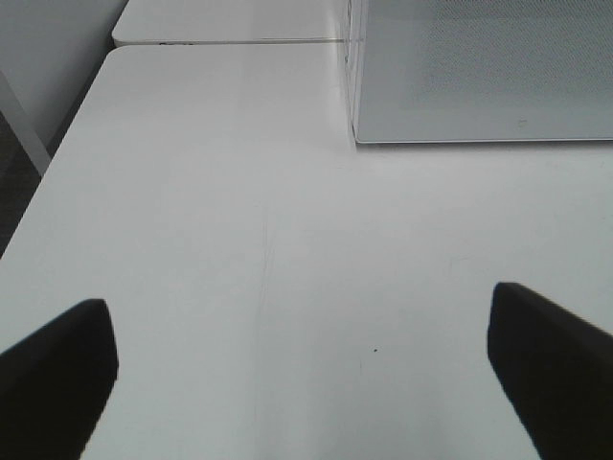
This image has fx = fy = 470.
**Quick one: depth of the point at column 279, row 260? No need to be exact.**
around 18 inches

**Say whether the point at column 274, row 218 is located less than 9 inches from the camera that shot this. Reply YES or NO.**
NO

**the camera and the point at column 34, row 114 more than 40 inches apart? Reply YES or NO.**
NO

